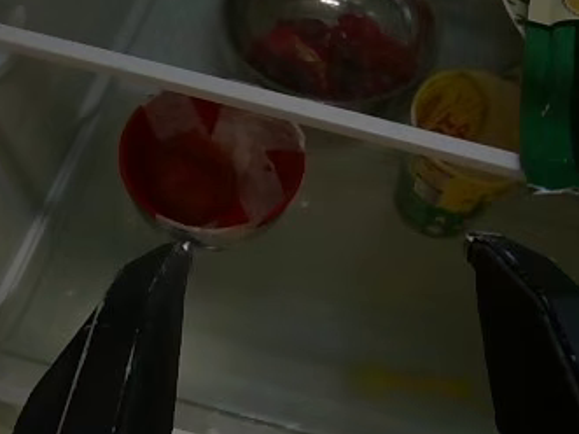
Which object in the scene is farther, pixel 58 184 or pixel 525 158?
pixel 58 184

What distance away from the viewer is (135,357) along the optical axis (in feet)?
0.27

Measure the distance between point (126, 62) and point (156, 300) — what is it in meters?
0.20

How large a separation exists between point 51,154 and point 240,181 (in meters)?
0.12

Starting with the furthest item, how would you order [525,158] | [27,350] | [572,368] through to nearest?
[27,350] > [525,158] > [572,368]

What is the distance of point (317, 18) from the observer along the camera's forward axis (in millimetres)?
485

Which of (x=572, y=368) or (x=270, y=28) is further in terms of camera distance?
(x=270, y=28)

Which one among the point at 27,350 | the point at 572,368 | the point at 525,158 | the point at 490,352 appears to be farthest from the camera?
the point at 27,350

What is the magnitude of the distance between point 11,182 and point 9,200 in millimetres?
11

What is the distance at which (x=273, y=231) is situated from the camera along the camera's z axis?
0.49 m

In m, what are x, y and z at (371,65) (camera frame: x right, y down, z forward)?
(0.057, -0.107, 0.484)

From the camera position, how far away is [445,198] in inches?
16.60

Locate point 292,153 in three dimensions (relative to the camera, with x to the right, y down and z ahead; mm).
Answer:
(2, -40, 430)

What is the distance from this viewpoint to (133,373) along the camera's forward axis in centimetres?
8.0

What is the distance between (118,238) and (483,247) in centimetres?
39.5

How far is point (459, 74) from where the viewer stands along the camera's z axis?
1.368 feet

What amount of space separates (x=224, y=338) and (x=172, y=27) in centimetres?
22.7

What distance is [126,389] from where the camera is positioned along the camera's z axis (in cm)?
7.8

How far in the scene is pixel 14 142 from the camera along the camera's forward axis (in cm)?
38.8

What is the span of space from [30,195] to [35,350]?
0.10 metres

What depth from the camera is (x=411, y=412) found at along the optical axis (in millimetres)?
465

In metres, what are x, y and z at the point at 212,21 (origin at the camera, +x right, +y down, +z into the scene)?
(-0.057, -0.145, 0.507)

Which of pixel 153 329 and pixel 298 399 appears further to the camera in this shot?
pixel 298 399
